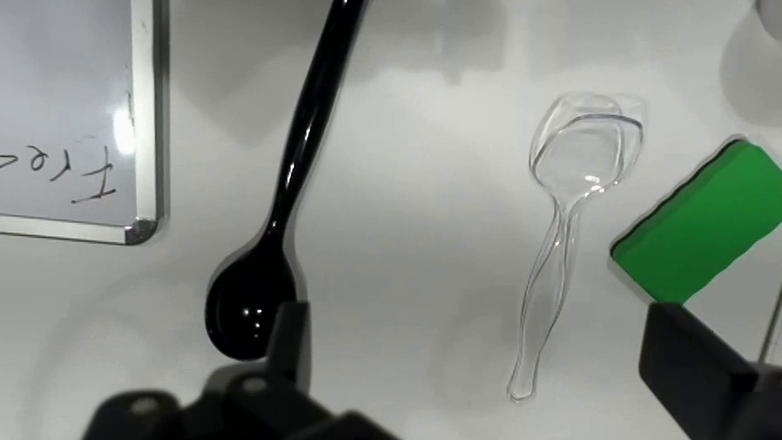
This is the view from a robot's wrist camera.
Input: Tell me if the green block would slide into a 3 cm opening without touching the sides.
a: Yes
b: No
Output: b
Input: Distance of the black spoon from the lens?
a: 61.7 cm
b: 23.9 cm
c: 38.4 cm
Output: c
